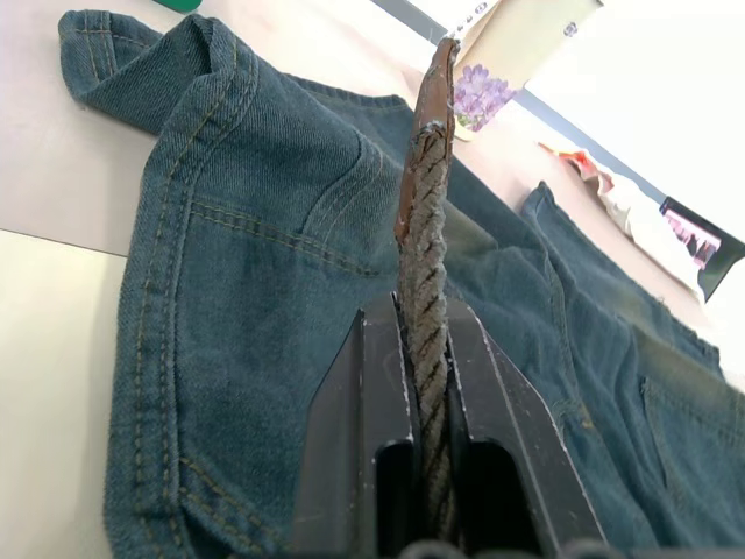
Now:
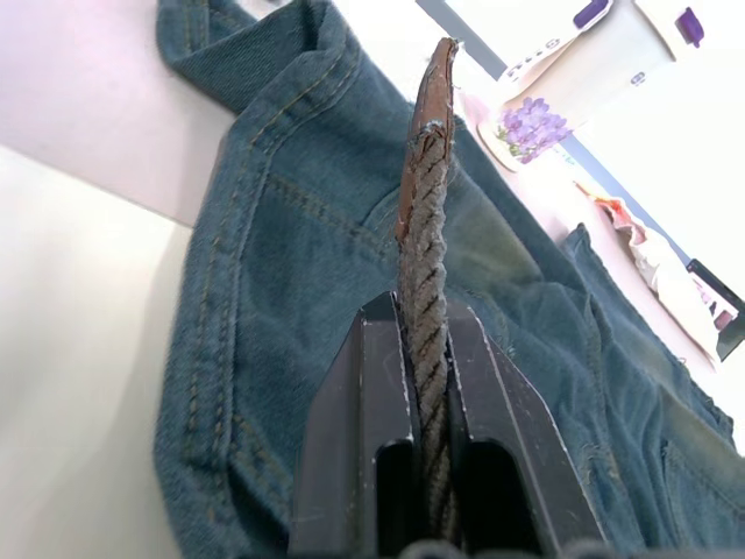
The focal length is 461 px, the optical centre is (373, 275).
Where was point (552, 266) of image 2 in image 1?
[507, 230]
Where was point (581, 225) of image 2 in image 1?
[542, 183]
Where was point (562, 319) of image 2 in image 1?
[526, 285]
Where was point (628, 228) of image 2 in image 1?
[595, 178]
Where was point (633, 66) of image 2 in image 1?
[563, 18]
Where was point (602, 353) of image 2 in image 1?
[566, 307]
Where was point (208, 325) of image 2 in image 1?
[146, 373]
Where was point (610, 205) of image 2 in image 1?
[575, 157]
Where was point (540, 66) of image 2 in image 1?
[473, 33]
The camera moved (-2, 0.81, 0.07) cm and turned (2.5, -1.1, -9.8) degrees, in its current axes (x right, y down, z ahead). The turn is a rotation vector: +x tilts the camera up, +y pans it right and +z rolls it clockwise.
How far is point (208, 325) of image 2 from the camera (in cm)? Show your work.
In image 1: (146, 373)
Lens distortion: small
Without the rotation = (146, 373) rotated by (-2.5, 1.1, 9.8) degrees = (140, 354)
Disparity in x = 140 - 208 = -68 px
Pixels from centre = 140 - 373 = -233 px
Depth = (focal length · move right - pixels from centre · move ahead) / disparity = (461 · (-2) - (-233) · 0.07) / (-68) = (-922 - (-16.31)) / (-68) = -905.69 / (-68) = 13.3 cm
